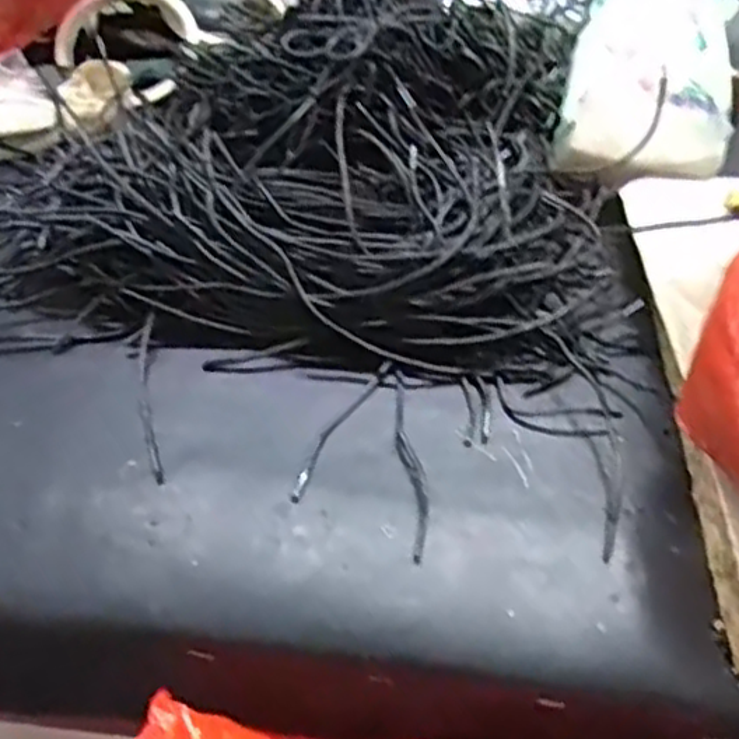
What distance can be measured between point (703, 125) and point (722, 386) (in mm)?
218

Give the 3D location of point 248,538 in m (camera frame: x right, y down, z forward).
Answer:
(-0.049, 0.068, 0.372)

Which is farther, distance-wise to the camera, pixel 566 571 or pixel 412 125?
pixel 412 125

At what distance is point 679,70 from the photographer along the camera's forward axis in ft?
1.684

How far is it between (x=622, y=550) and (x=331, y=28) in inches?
12.26

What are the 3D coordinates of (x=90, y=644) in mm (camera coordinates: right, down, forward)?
(-107, 105, 352)

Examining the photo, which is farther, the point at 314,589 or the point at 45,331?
the point at 45,331

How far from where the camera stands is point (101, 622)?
0.346 m

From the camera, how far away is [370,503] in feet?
1.274

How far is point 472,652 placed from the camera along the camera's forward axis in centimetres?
34.5

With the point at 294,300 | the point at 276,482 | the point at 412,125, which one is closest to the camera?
the point at 276,482

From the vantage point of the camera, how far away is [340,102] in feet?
1.577

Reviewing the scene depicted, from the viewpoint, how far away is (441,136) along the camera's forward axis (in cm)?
48.7

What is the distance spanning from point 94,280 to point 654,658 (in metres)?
0.307

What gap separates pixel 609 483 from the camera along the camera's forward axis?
0.405m

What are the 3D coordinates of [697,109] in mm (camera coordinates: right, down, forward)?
(186, -147, 511)

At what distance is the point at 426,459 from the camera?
1.330 ft

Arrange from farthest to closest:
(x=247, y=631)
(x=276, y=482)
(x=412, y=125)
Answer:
(x=412, y=125), (x=276, y=482), (x=247, y=631)

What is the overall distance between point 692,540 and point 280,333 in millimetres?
206

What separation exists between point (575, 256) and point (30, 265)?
0.903 ft

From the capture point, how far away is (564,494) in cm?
40.0

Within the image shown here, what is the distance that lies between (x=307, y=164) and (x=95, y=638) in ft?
0.886

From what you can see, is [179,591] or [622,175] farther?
[622,175]
